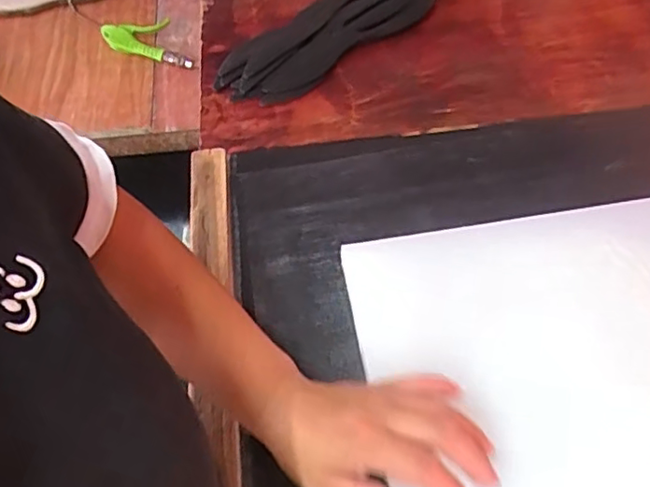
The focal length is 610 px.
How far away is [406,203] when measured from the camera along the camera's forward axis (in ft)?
1.806

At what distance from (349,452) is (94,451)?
16.4 cm

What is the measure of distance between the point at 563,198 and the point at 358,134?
0.685 ft

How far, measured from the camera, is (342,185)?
1.874 ft

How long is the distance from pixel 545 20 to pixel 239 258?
46.3 cm

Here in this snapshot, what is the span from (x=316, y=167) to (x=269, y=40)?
0.686 feet

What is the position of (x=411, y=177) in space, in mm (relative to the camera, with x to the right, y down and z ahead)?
(81, -62, 573)

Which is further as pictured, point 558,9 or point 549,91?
point 558,9

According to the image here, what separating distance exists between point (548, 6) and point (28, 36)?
91.2 cm

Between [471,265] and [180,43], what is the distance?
0.776m

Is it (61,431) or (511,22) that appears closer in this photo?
(61,431)

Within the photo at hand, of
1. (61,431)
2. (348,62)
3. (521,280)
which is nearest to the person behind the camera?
(61,431)

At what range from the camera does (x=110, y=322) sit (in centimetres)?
26.8

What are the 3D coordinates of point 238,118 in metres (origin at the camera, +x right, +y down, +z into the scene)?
(-0.093, -0.134, 0.647)

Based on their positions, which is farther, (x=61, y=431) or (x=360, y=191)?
(x=360, y=191)

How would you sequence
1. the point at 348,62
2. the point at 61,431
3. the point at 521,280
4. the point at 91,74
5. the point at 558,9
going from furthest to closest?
the point at 91,74 → the point at 558,9 → the point at 348,62 → the point at 521,280 → the point at 61,431

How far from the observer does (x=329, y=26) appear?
68.4 centimetres

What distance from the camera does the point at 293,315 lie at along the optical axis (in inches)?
19.71

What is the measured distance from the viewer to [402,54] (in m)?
0.671

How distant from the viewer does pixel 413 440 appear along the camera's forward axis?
0.350 m

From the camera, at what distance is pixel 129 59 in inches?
40.78

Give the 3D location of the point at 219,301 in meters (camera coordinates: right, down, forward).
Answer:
(-0.069, 0.038, 0.401)

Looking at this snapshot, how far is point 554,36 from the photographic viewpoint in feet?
2.250
